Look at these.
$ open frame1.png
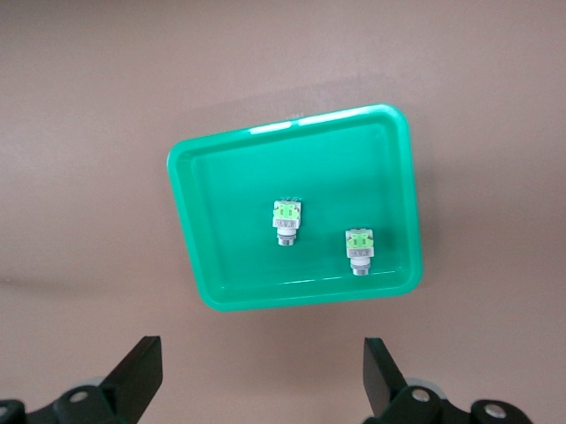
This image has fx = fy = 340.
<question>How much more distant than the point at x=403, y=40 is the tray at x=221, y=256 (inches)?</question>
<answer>4.7</answer>
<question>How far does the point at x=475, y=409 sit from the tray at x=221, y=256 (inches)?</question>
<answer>18.7</answer>
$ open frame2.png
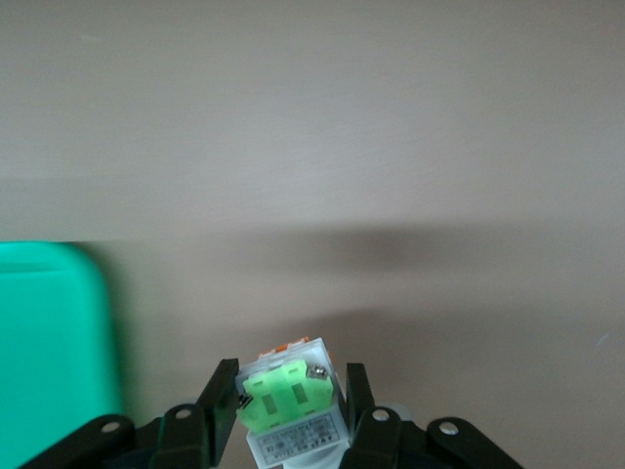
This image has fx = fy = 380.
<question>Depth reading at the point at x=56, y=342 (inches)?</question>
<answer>10.8</answer>
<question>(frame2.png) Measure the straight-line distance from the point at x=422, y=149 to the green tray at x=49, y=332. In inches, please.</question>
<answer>11.5</answer>
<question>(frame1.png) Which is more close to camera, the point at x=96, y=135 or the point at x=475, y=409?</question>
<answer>point at x=475, y=409</answer>
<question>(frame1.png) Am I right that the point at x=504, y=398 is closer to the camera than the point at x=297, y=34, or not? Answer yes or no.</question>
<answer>No.</answer>
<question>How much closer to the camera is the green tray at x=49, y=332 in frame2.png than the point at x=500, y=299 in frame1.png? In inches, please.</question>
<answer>9.1</answer>
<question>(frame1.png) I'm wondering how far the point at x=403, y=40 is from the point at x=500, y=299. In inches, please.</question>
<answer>15.5</answer>
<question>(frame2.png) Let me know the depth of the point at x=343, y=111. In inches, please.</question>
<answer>9.4</answer>
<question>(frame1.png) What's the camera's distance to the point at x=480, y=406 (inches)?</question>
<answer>3.9</answer>
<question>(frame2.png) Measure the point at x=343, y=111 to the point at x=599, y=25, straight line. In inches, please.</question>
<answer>6.2</answer>
